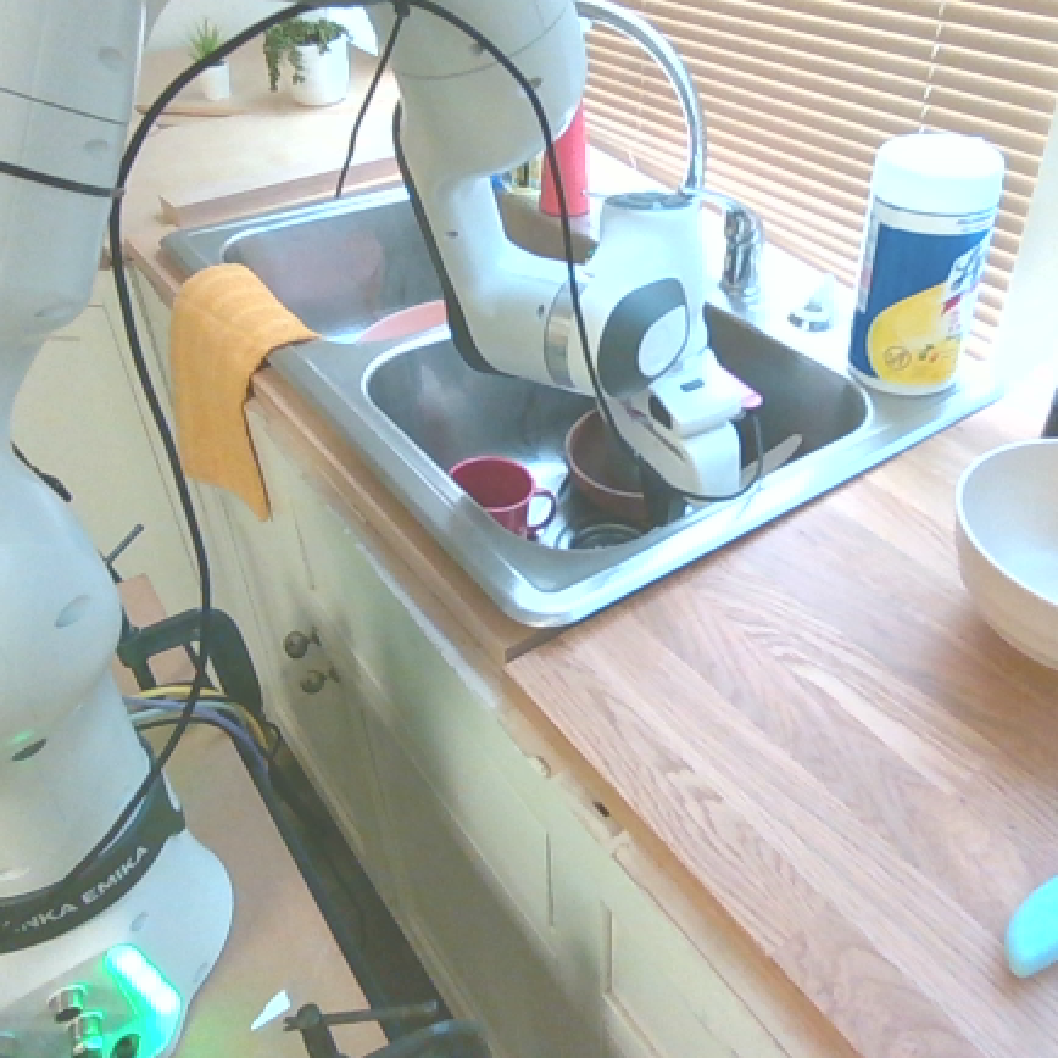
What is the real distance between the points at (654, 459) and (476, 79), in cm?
43.1
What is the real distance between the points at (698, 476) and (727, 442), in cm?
3.7
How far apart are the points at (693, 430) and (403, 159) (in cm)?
30.4
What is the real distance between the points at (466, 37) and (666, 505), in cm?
50.4
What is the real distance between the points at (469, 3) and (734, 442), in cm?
42.0
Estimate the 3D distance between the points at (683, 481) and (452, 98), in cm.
40.5
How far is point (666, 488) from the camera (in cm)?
88.8
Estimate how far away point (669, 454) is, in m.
0.838
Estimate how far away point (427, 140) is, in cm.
56.4
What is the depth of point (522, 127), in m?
0.532
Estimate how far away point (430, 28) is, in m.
0.482
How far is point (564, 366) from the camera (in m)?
0.704
